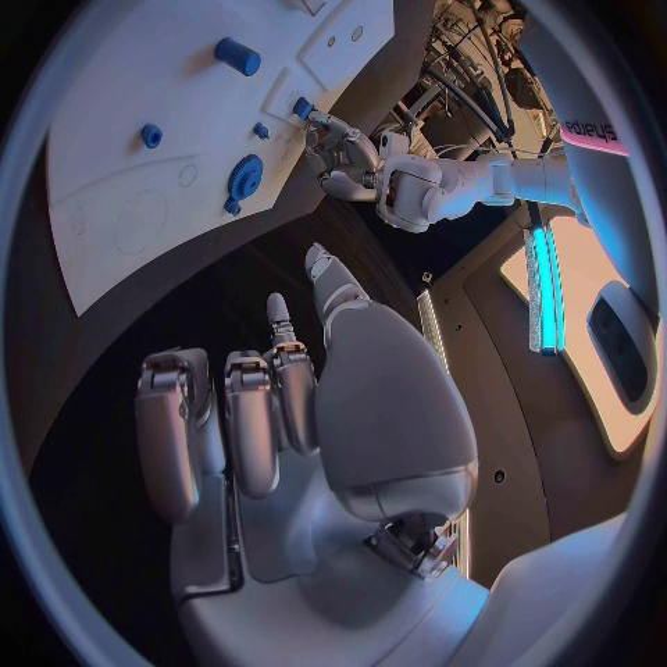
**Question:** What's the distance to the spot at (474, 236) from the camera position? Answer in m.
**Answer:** Approximately 2.182 meters.

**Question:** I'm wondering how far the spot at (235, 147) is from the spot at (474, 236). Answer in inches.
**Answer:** Approximately 126.8 inches.

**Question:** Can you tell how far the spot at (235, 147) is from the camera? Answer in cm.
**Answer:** Approximately 16.9 centimeters.

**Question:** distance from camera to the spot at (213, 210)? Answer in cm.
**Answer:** Approximately 21.9 centimeters.

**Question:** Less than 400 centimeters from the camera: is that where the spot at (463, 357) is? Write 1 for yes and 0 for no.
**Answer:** 1

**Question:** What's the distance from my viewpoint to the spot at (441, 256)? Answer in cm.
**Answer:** Approximately 239.8 centimeters.

